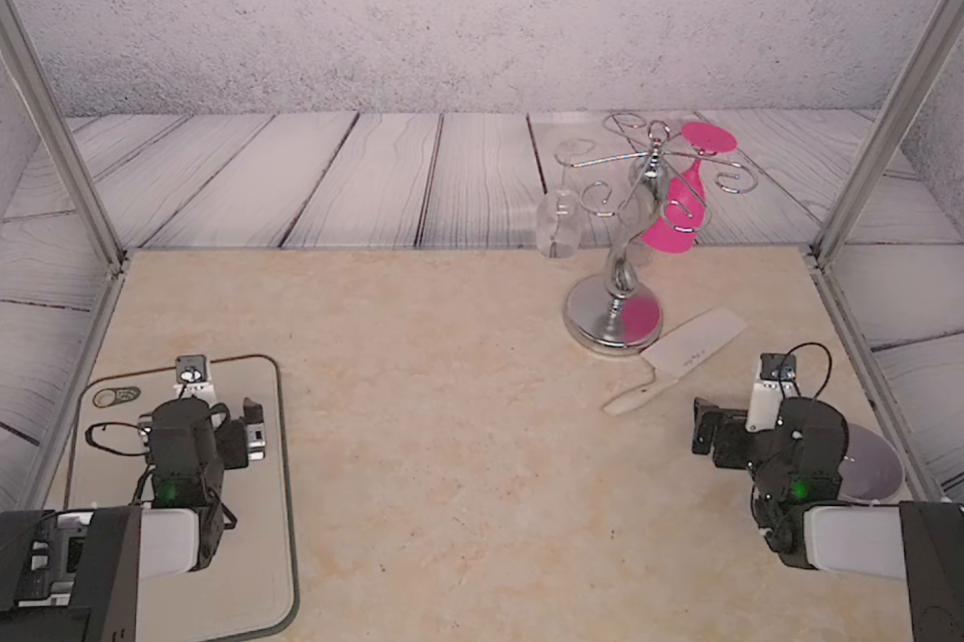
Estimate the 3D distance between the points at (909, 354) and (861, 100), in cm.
37.0
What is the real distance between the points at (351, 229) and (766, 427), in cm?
69.3
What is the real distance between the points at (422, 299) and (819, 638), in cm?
67.8
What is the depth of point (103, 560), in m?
0.490
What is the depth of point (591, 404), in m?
1.046
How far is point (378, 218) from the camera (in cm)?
122.8
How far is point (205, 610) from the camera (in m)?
0.867
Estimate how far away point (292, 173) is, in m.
1.168
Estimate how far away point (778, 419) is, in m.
0.768
